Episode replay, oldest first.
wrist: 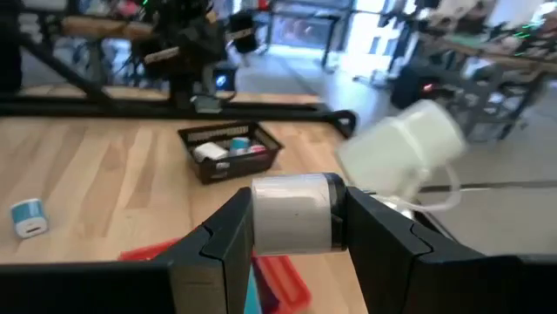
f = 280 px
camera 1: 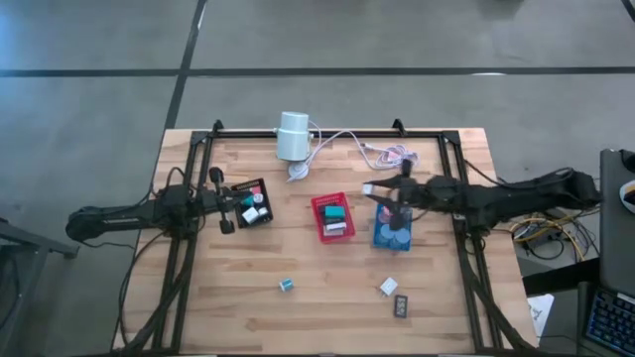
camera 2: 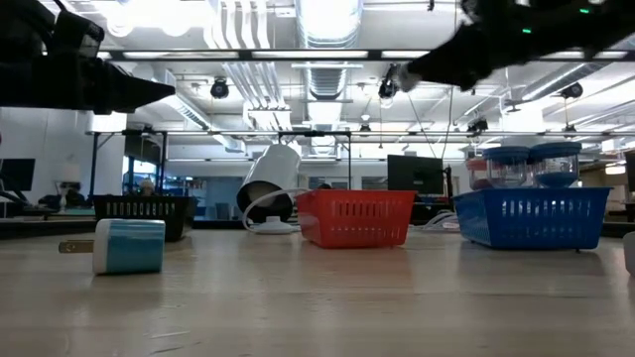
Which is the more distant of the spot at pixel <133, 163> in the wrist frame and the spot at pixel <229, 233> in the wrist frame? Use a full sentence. As for the spot at pixel <133, 163> in the wrist frame and the spot at pixel <229, 233> in the wrist frame, the farther away is the spot at pixel <133, 163> in the wrist frame.
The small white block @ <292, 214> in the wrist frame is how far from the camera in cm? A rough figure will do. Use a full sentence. The distance from the camera to the small white block @ <292, 214> in the wrist frame is 10 centimetres.
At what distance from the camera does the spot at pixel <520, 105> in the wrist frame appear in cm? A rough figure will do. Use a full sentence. The distance between the lens and the spot at pixel <520, 105> in the wrist frame is 282 centimetres.
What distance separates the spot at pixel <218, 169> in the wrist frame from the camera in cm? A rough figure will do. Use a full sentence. The camera is separated from the spot at pixel <218, 169> in the wrist frame by 45 centimetres.
